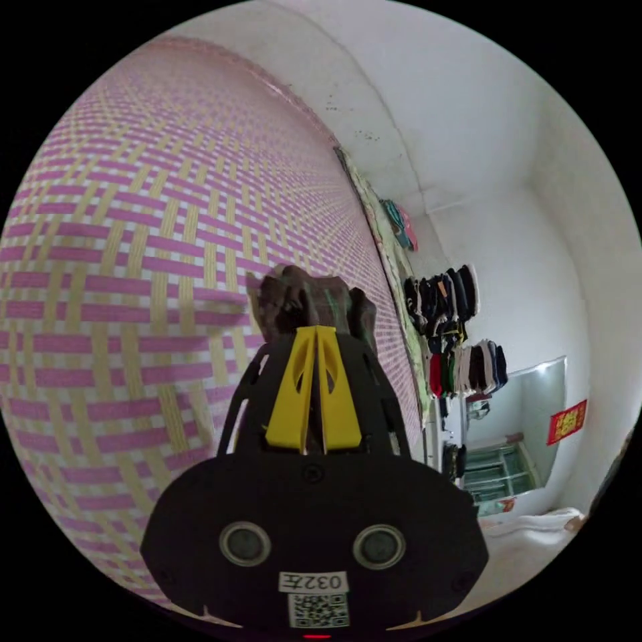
- measured depth of the point at column 440, row 308: 1.05 m
- range to the point at column 437, row 238: 2.17 m
- the point at column 458, row 376 depth estimate: 0.95 m
